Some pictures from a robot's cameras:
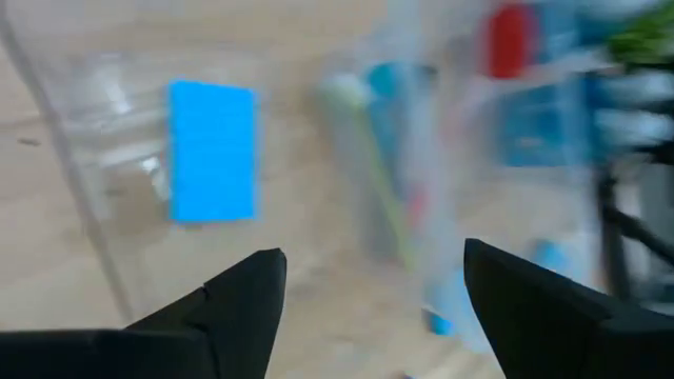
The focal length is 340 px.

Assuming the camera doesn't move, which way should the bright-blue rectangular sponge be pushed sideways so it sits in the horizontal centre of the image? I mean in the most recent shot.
right
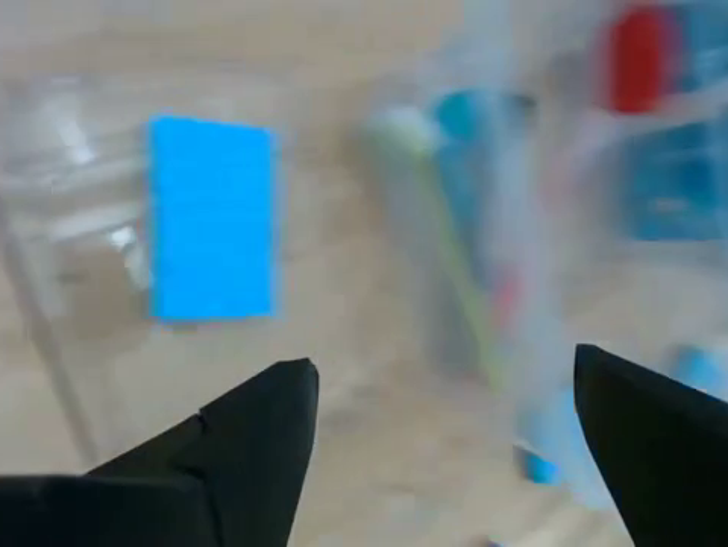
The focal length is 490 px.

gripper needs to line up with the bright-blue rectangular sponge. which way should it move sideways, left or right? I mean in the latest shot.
left
